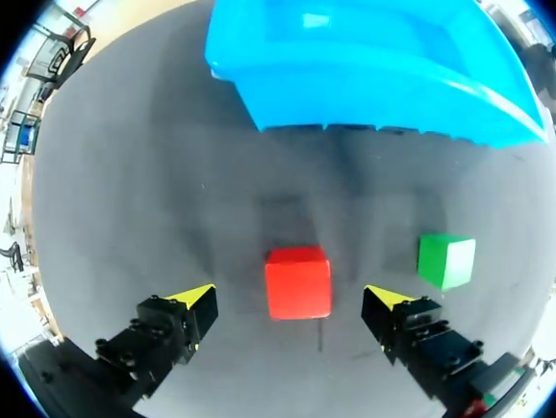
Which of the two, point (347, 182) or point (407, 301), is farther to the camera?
point (347, 182)

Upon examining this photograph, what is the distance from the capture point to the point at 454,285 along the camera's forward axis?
0.079m

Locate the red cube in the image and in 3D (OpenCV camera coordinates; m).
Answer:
(298, 282), at (0.009, 0.033, 0.087)

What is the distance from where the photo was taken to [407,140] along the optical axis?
106mm

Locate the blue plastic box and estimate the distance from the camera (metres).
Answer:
(366, 57), 0.041 metres

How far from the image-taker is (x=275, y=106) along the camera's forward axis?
82 millimetres

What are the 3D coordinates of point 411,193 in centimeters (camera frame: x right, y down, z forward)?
(8.3, -1.1, 10.7)

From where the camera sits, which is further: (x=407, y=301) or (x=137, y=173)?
(x=137, y=173)

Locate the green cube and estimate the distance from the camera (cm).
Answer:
(445, 260), 8.1 cm

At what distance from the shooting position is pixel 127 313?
123mm

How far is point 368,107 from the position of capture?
0.080 metres

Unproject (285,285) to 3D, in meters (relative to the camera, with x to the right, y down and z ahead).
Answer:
(0.003, 0.035, 0.088)

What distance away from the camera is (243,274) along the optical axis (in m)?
0.115

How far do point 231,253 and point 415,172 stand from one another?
0.411 feet

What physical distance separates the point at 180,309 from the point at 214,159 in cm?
8.4

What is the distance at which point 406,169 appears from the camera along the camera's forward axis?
0.351 ft

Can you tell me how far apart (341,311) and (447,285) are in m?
0.069

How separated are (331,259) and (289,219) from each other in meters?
0.034

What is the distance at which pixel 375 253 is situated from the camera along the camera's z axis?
0.110 metres

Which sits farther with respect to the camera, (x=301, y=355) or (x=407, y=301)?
(x=301, y=355)
